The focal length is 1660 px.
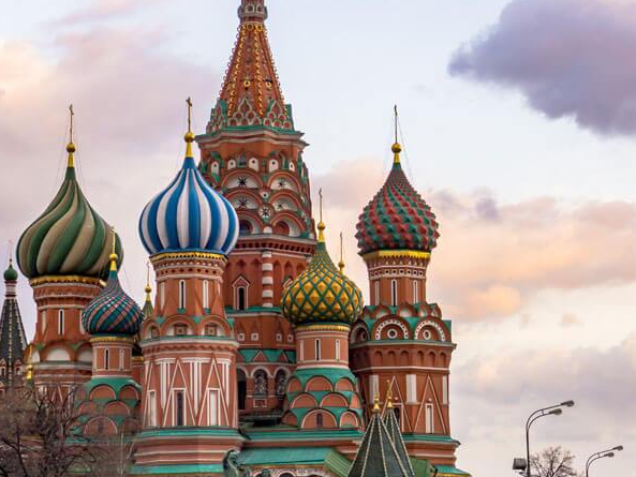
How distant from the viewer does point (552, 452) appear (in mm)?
72719

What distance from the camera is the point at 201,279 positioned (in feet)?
230

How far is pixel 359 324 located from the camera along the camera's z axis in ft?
258

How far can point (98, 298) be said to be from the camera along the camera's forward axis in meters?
76.9

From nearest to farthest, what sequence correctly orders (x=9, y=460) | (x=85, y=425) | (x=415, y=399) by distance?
(x=9, y=460)
(x=85, y=425)
(x=415, y=399)

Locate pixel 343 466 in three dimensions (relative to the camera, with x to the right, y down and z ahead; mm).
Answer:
(1117, 9916, 72040)

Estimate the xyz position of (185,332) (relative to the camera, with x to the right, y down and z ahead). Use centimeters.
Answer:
(-558, 396, 6952)

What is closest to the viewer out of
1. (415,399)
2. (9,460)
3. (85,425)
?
(9,460)

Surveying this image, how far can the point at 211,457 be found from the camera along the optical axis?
69.0 metres

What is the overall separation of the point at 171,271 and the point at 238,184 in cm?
1047

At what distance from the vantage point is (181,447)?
6876cm

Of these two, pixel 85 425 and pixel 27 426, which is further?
pixel 85 425

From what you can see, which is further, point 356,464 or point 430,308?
point 430,308

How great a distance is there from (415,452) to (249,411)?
7.98m

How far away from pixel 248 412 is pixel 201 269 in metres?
8.92

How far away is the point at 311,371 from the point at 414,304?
7.28 m

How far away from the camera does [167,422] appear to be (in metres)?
69.1

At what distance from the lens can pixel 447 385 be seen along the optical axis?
79.5 meters

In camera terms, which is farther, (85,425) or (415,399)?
(415,399)

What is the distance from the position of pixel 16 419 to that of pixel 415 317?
27934 mm

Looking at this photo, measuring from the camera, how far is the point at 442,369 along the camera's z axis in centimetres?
7884

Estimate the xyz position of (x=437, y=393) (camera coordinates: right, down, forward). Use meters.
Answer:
(5.63, 7.35, 78.63)

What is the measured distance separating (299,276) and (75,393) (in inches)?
460
